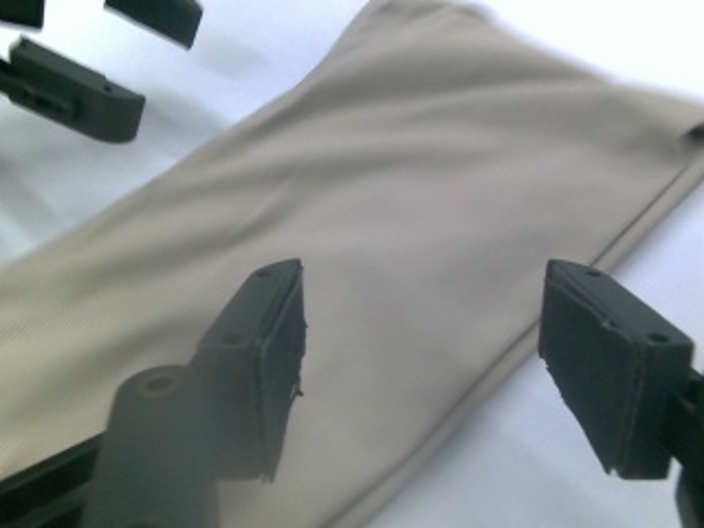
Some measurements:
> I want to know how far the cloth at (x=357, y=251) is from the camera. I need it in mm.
That's 182 mm.
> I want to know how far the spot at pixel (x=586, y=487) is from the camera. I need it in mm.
That's 129 mm.
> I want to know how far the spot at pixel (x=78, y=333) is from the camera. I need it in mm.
That's 187 mm.
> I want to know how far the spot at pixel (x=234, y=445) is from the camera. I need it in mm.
That's 70 mm.
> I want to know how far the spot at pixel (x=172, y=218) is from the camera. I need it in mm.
That's 212 mm.
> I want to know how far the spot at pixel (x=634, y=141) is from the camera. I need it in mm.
That's 192 mm.
